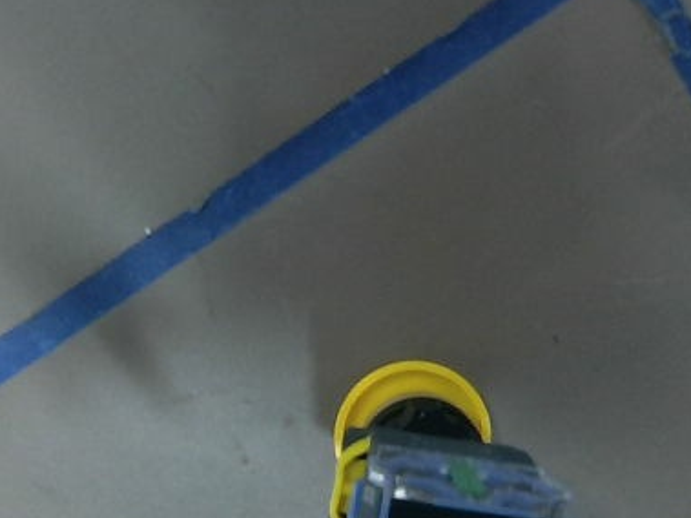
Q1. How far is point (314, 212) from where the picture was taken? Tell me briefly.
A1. Point (314, 212) appears at a camera distance of 20.7 cm.

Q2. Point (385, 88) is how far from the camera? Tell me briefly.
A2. Relative to the camera, point (385, 88) sits at a depth of 20.3 cm.

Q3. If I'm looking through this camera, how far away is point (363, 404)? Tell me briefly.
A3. Point (363, 404) sits 21.0 cm from the camera.

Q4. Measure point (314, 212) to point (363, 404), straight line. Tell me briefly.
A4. Point (363, 404) lies at a distance from point (314, 212) of about 4.9 cm.

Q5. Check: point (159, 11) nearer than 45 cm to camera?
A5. Yes.

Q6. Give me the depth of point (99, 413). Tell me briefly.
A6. In this image, the depth of point (99, 413) is roughly 21.1 cm.

